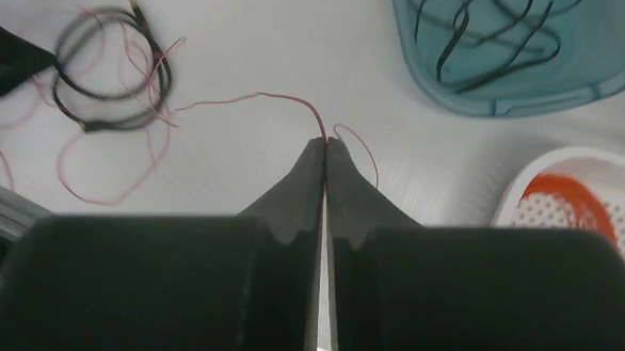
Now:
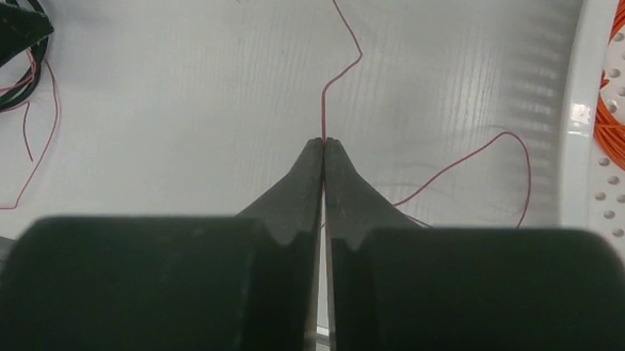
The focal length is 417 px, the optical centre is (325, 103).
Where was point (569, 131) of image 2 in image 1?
hidden
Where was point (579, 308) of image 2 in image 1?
on the gripper
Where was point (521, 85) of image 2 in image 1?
[465, 216]
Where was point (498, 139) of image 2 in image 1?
hidden
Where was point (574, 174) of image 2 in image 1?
hidden
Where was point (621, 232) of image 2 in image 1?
hidden
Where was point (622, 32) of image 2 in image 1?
[521, 203]
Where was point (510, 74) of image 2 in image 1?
[461, 208]
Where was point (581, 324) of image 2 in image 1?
on the gripper
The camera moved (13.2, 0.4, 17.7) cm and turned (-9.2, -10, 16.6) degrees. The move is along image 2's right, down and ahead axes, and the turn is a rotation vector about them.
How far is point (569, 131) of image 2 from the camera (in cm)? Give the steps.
Same point in image 1: hidden, so can't triangulate
Estimated depth ~ 17.7 cm
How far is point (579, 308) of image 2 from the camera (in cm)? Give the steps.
Same point in image 1: it moves with the camera, so can't triangulate
Estimated depth ~ 2.9 cm
